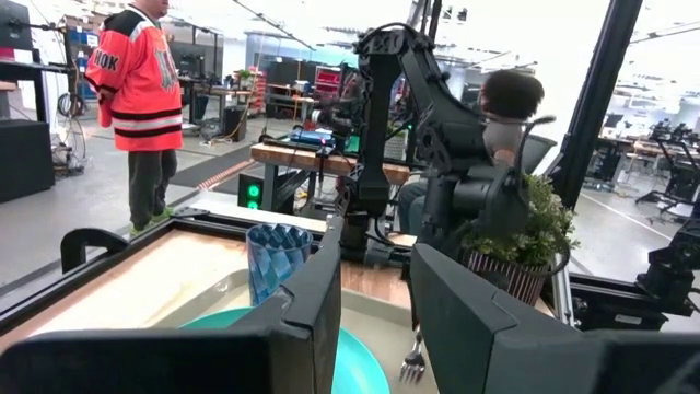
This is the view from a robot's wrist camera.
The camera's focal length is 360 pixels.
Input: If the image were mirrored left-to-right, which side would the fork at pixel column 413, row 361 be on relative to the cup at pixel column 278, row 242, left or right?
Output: Left
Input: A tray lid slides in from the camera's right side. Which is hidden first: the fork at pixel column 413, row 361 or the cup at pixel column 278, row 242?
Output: The fork
